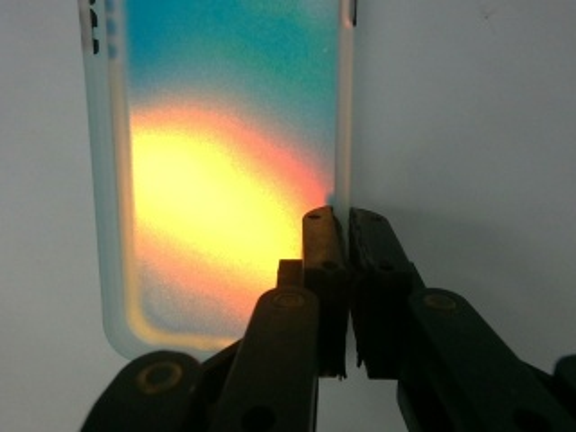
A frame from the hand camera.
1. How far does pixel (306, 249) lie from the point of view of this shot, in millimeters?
~79mm
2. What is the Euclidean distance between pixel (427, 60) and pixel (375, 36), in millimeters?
~14mm
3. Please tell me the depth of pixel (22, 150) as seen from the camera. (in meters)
~0.131m
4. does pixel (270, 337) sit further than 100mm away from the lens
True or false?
false
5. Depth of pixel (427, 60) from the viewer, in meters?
~0.095m
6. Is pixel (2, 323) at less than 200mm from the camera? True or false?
true
